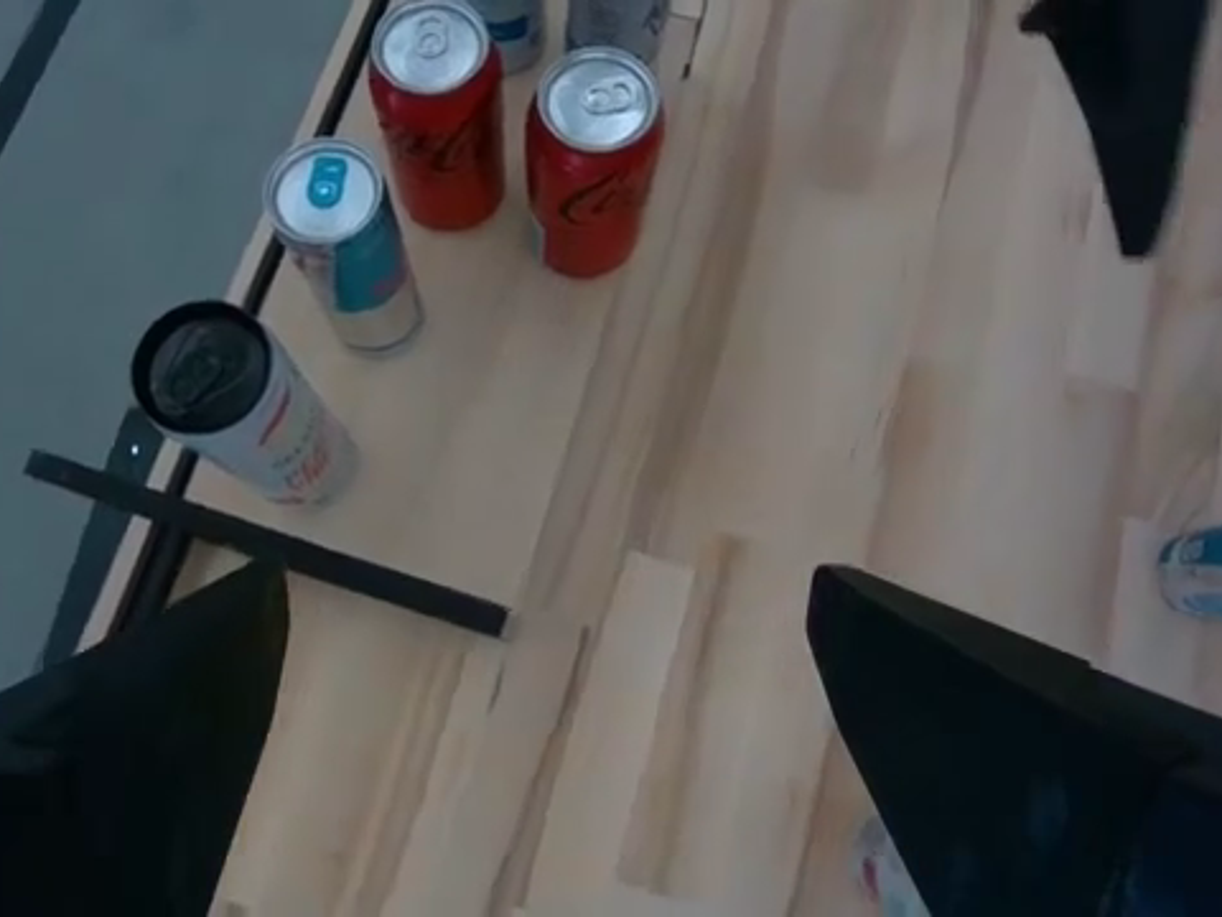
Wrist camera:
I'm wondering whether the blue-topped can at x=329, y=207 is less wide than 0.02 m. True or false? false
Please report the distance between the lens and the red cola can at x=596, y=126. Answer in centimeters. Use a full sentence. The red cola can at x=596, y=126 appears at a camera distance of 36.8 cm.
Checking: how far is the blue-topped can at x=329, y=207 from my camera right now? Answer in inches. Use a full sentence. The depth of the blue-topped can at x=329, y=207 is 13.9 in.
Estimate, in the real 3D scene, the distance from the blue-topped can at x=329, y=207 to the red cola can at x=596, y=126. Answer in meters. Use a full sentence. The vector from the blue-topped can at x=329, y=207 to the red cola can at x=596, y=126 has a length of 0.125 m.
